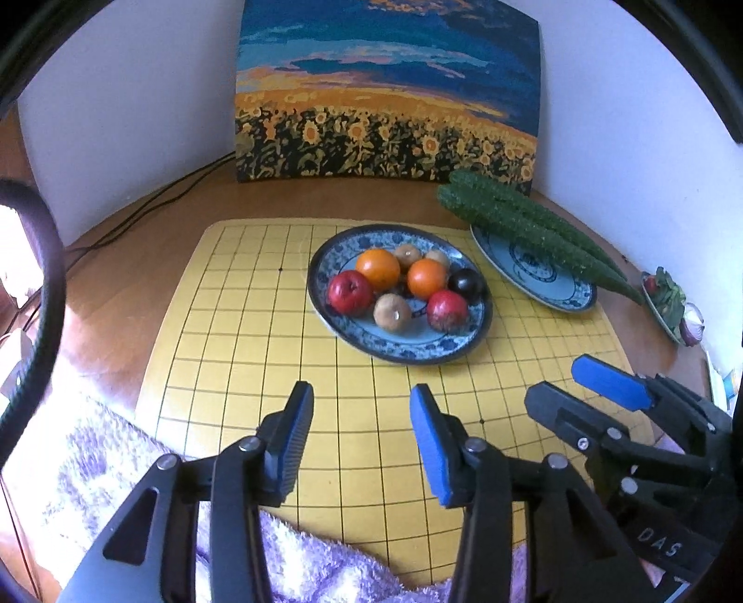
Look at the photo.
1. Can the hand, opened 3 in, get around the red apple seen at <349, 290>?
yes
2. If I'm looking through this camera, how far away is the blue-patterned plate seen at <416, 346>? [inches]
7.6
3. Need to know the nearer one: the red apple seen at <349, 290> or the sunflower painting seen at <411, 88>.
red apple
